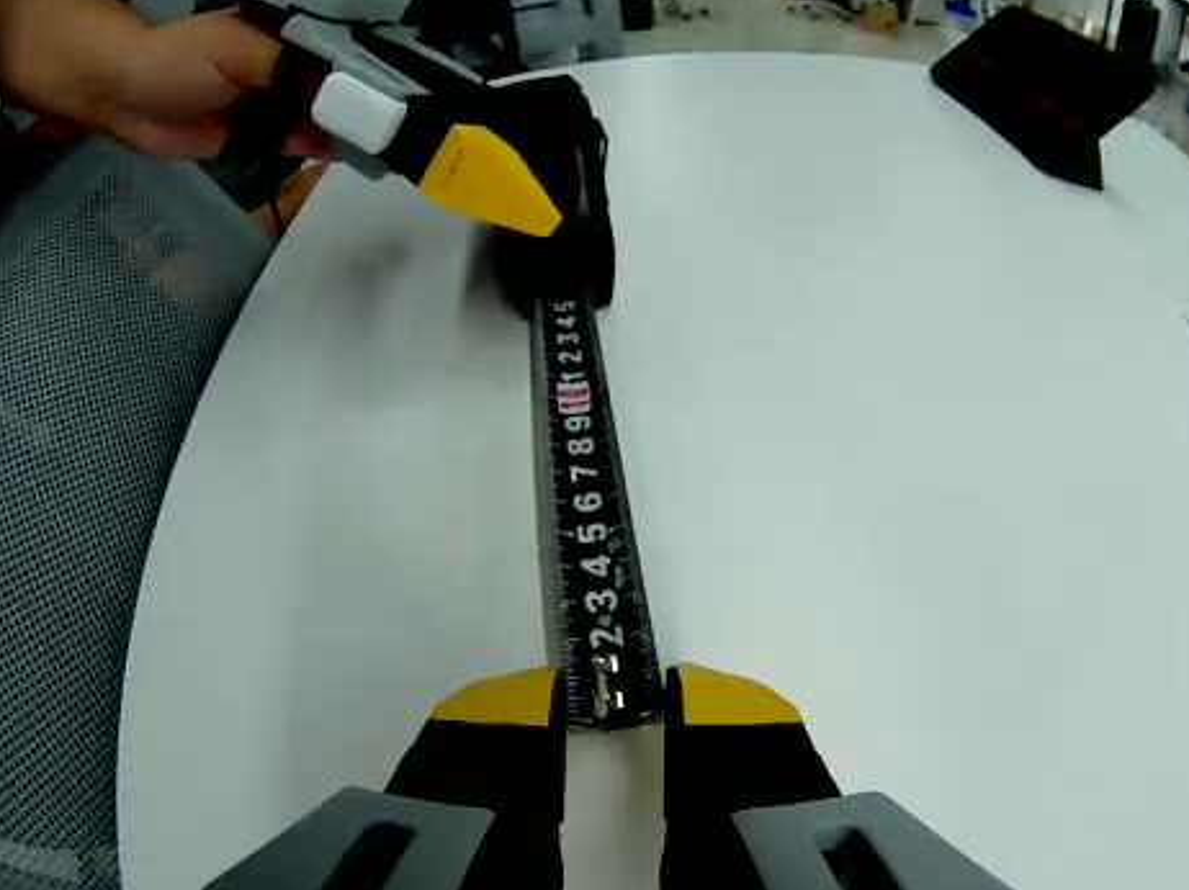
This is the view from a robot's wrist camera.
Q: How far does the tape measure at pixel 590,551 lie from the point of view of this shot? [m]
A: Looks like 0.135 metres.
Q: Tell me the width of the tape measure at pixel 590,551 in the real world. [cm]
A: Best guess: 2.4 centimetres.
